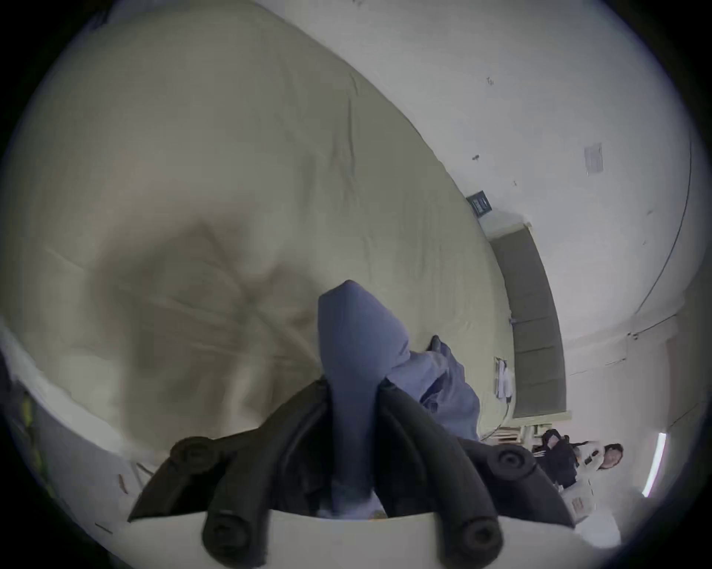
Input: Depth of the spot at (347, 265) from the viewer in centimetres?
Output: Around 23.0 cm.
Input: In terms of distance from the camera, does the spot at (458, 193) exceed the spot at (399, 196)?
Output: Yes.
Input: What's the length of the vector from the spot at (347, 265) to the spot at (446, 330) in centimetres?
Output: Around 25.6 cm.
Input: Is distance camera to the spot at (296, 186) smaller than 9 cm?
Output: No.
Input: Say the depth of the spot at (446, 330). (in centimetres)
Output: Around 37.3 cm.
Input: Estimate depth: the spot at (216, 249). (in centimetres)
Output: Around 13.9 cm.
